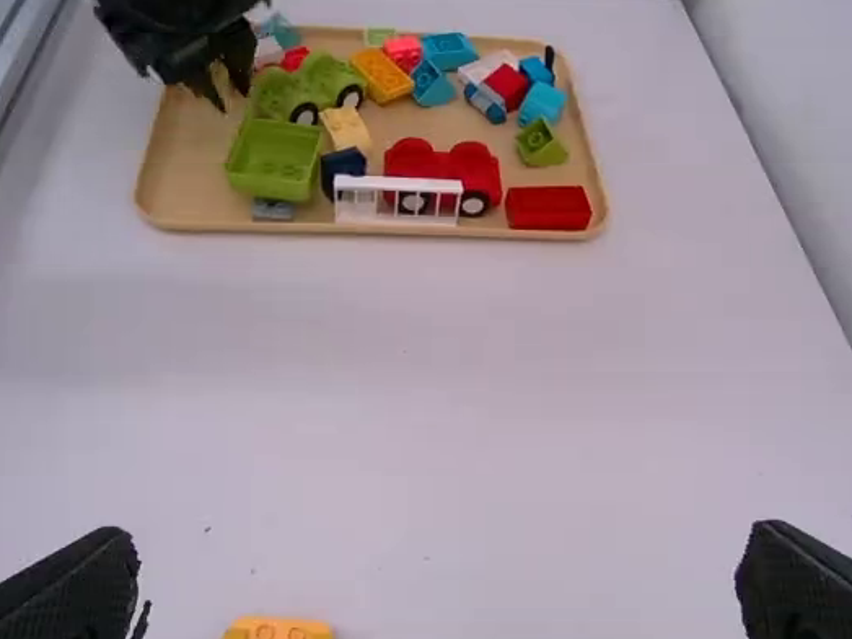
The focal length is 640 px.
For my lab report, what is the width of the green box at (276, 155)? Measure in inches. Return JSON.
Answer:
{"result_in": 2.6}
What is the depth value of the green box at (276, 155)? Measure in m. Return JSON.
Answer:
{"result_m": 0.500}
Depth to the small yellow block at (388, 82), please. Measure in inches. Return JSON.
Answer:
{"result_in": 22.7}
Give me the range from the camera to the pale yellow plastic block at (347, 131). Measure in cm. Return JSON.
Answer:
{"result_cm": 53.7}
